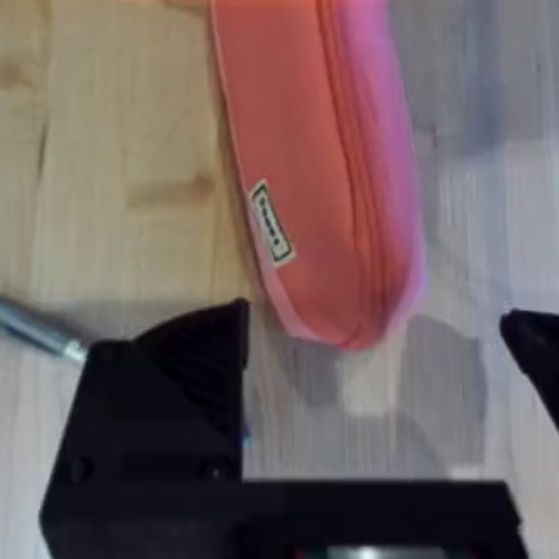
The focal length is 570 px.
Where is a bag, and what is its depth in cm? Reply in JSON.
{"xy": [319, 171], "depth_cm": 21.6}
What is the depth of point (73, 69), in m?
0.304
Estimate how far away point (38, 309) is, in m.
0.280
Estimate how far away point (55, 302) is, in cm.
28.1
